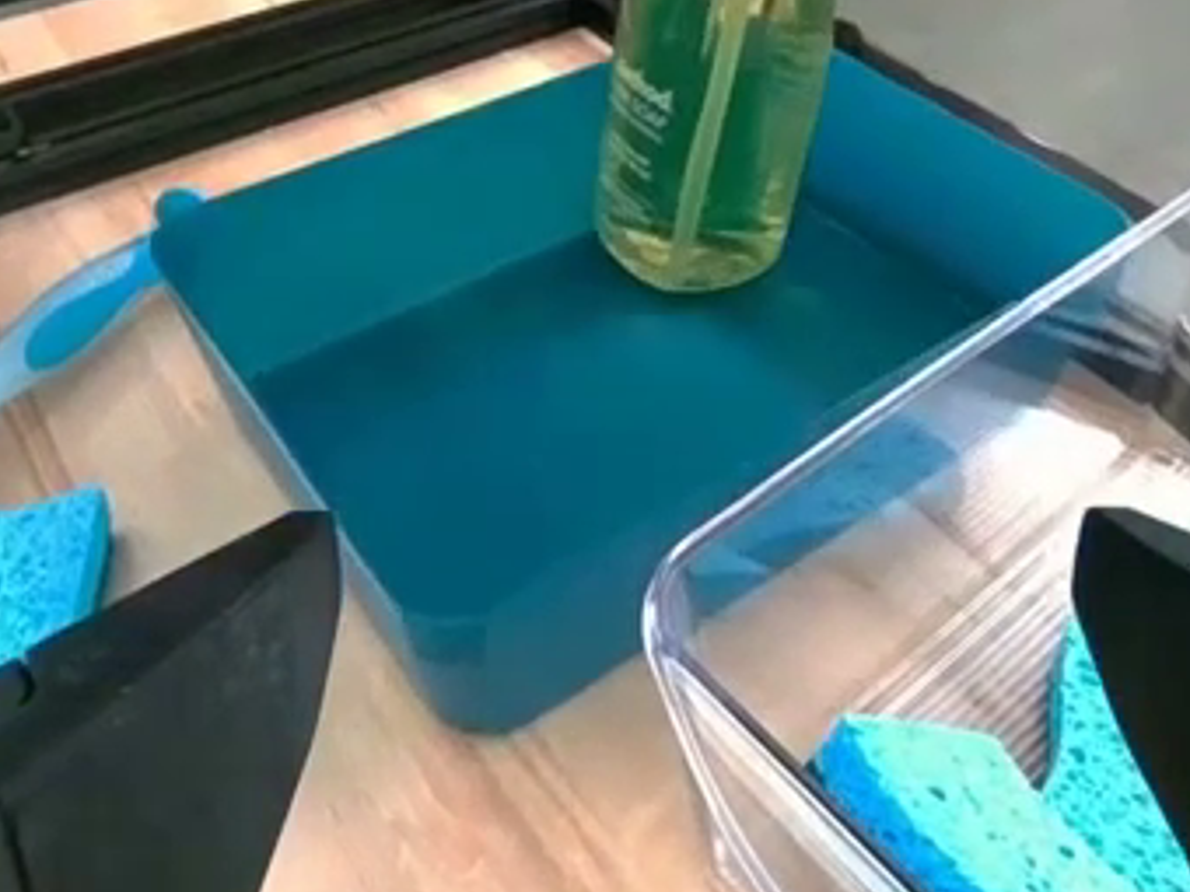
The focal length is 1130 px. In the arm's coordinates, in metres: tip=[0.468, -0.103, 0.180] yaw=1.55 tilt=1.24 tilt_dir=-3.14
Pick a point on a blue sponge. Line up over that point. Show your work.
Blue sponge: pixel (985, 795)
Where the gripper would land: below the picture
Error right in the picture ≈ 0.058 m
Error up in the picture ≈ 0.051 m
Picture right, in the arm's axes = (cos(yaw), sin(yaw)) = (cos(1.55), sin(1.55)) = (0.021, 1.000)
Picture up, in the arm's axes = (-sin(yaw), cos(yaw)) = (-1.000, 0.021)
Move = error right * picture right + error up * picture up = 0.058 * (0.021, 1.000) + 0.051 * (-1.000, 0.021) = (-0.050, 0.059) m
Target = tip + move = (0.468, -0.103) + (-0.050, 0.059) = (0.418, -0.044) m
Distance to move = sqrt((-0.050)^2 + 0.059^2) = 0.077 m
Lined up before moving (within 0.02 m)? 0.077 >= 0.02, so no
